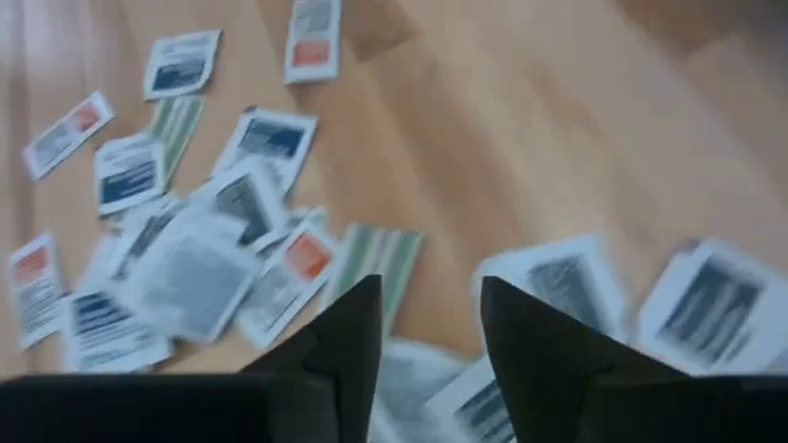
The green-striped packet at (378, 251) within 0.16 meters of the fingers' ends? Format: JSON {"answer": true}
